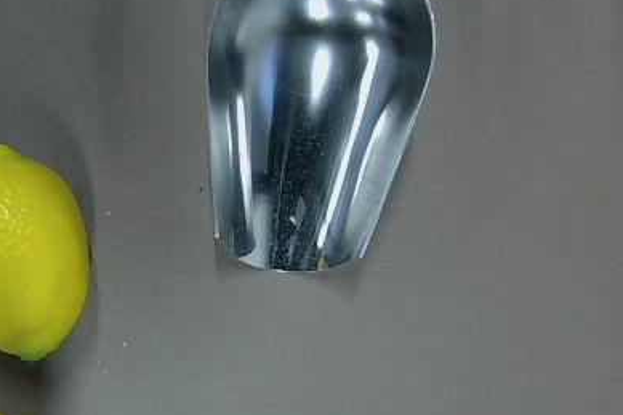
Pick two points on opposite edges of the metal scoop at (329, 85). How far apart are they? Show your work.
Real size ≈ 9.6 cm
Edge pixels: (209, 85), (426, 85)
Size in the image = 426 - 209 = 217 px
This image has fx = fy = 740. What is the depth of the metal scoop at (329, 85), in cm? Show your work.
Distance from the camera = focal length × real size / size in the image = 740 × 9.6 / 217 = 32.7 cm
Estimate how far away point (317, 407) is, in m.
0.370
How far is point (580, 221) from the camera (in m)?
0.367
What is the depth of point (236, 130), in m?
0.335
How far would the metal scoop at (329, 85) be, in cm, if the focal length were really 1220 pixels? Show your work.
Distance from the camera = focal length × real size / size in the image = 1220 × 9.6 / 217 = 54.0 cm
